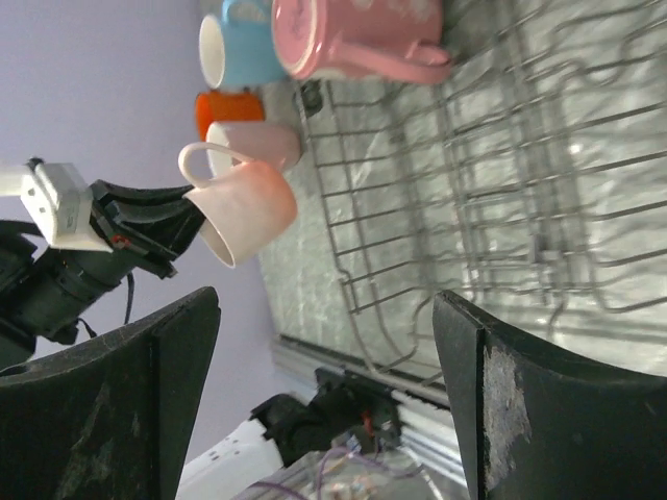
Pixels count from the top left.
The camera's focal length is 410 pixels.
The way the cup must go, vertically in the frame, to land at the pink mug at pixel (325, 39) is up.
Best lateral move for the gripper to line up with the light blue mug at pixel (237, 52): left.
The way the cup must go, vertically in the frame, to land at the light blue mug at pixel (237, 52) is up.
The gripper backs away from the cup by moving to the right.
Compared with the light blue mug at pixel (237, 52), the pink mug at pixel (325, 39) is, in distance from the camera, closer.
